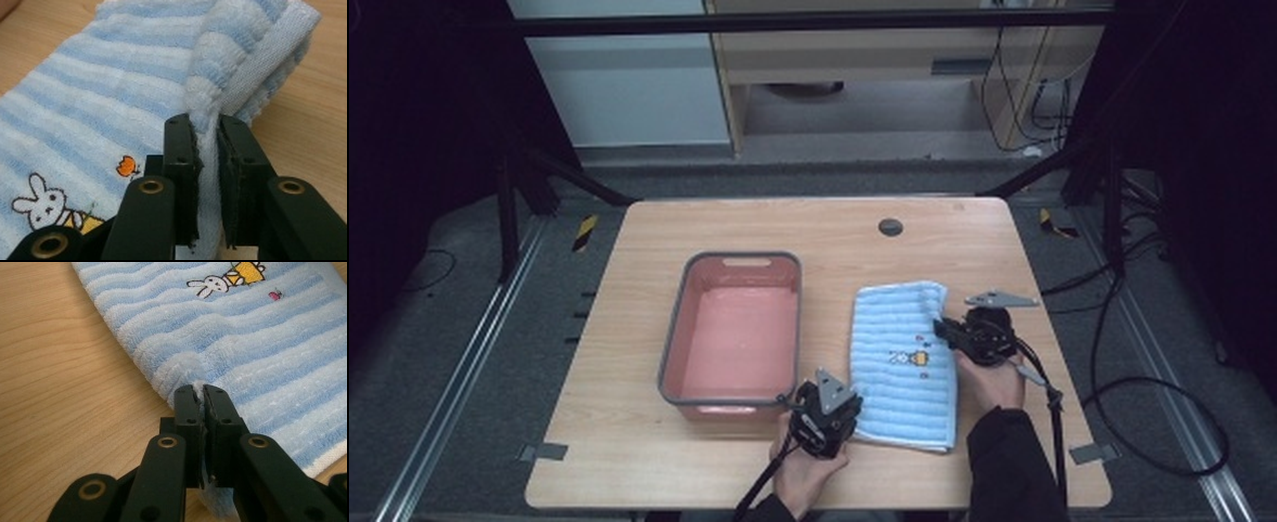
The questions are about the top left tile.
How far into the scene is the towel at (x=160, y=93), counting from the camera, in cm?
Close to 14.1 cm.

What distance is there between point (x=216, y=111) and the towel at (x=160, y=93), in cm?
Estimated: 4.7 cm.

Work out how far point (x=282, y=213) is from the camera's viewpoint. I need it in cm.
6.1 cm.

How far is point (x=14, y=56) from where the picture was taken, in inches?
I'd estimate 8.8 in.

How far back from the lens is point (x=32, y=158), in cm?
Depth: 14.4 cm.

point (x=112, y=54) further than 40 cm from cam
no

